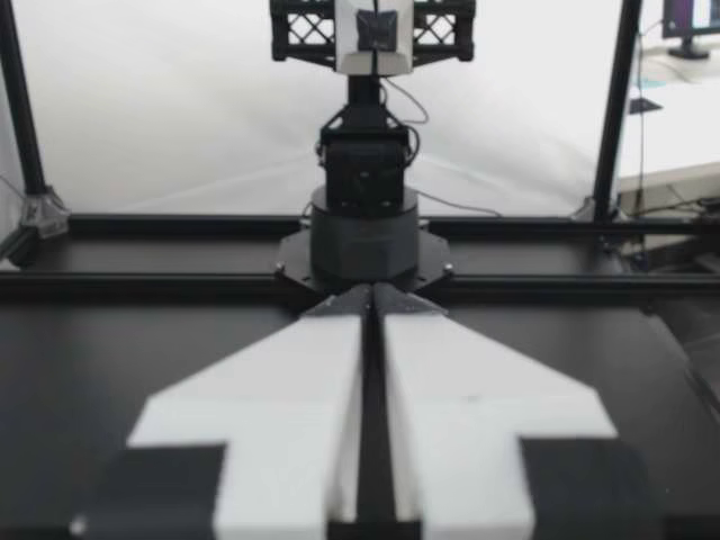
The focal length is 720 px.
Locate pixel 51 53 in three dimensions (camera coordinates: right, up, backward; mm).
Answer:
(-414, 267, -897)

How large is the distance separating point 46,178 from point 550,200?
0.682 m

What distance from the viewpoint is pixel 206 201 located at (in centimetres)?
100.9

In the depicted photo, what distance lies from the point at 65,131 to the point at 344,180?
448 millimetres

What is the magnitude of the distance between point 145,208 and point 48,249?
0.151m

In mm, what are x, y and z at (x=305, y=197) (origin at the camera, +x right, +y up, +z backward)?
(-110, 98, -1028)

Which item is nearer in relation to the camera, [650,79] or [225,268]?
[225,268]

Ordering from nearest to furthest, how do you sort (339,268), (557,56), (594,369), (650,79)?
(594,369) → (339,268) → (557,56) → (650,79)

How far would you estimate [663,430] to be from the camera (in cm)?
59.8

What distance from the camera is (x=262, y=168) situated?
100.0 cm

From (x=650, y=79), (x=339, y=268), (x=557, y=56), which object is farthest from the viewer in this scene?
(x=650, y=79)

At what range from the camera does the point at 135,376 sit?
658 mm

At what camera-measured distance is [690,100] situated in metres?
1.509

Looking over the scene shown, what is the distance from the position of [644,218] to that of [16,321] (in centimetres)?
76.7

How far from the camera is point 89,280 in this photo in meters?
0.787

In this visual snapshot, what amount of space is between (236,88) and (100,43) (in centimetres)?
17.4

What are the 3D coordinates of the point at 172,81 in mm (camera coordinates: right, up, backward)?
(-271, 240, -930)

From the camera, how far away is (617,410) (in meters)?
0.621

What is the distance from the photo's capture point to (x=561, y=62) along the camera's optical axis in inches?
35.37

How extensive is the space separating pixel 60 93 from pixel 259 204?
0.292m

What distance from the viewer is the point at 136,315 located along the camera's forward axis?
2.467 ft

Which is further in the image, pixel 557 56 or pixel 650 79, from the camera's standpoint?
pixel 650 79
